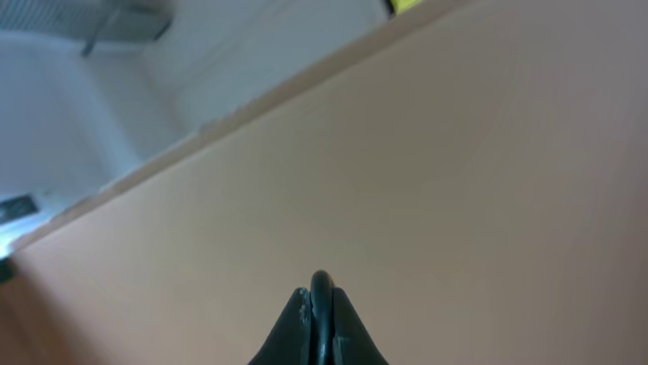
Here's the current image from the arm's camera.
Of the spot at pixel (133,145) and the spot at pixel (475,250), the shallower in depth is the spot at pixel (475,250).
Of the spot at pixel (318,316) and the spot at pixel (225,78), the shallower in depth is the spot at pixel (318,316).
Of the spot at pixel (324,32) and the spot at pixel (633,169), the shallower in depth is the spot at pixel (633,169).
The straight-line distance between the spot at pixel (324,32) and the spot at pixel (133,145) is 32.4 inches.
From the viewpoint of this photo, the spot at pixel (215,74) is 48.4 inches away.
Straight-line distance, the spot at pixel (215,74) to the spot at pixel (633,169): 47.5 inches.
